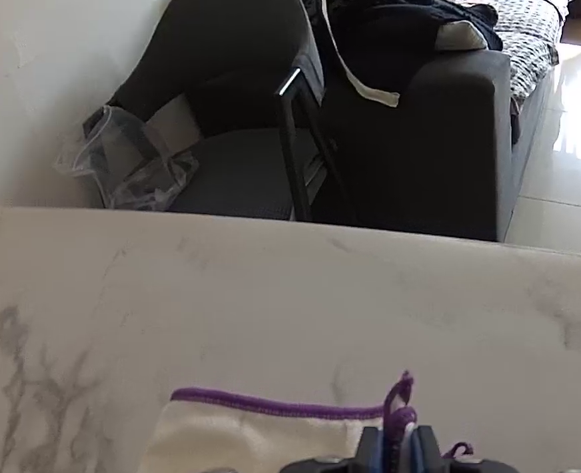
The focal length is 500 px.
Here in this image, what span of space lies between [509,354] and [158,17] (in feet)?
4.160

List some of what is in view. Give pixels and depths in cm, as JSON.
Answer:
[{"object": "marble table", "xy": [454, 325], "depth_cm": 23.9}, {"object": "dark sofa", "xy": [426, 137], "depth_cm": 99.3}, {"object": "towel", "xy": [254, 438], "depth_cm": 18.9}]

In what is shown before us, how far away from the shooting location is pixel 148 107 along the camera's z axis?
44.58 inches

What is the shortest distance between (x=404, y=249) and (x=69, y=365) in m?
0.236

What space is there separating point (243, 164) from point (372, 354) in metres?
0.869

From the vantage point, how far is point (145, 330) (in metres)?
0.310

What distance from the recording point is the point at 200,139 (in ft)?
4.444

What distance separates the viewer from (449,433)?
7.71 inches

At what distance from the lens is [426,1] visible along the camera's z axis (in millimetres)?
1090

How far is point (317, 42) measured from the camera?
3.247 feet

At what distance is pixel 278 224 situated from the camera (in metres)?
0.347

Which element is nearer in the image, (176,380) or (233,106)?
(176,380)

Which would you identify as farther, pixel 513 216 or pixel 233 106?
pixel 513 216

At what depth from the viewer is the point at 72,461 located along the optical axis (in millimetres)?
248

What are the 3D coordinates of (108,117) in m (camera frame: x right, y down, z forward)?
(-0.363, -0.238, 0.915)

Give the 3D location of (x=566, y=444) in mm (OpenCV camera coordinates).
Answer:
(114, 86, 172)

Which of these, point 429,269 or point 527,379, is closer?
point 527,379

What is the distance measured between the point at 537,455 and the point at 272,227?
0.228m
